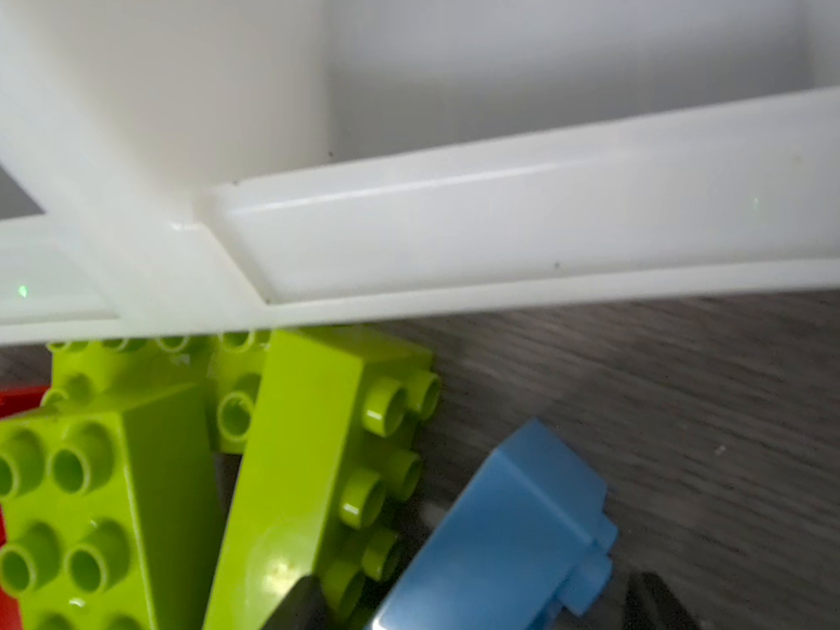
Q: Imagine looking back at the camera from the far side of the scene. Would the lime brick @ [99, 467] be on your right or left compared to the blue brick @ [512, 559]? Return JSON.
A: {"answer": "right"}
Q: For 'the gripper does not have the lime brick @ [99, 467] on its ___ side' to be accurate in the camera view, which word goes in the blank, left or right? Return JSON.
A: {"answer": "right"}
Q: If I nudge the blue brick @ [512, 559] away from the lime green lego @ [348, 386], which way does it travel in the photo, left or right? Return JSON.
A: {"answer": "right"}
